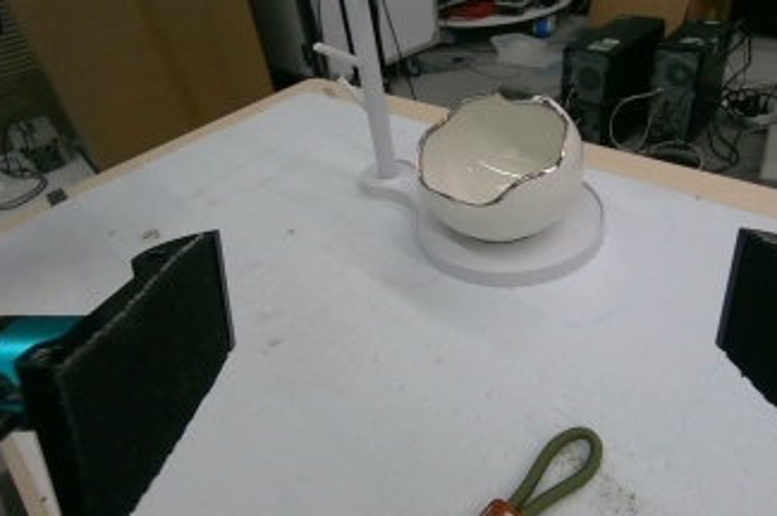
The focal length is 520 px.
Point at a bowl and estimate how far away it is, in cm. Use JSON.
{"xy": [498, 166], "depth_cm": 45.9}
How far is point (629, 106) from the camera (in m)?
1.757
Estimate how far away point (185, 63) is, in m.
1.870
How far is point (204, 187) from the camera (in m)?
0.606
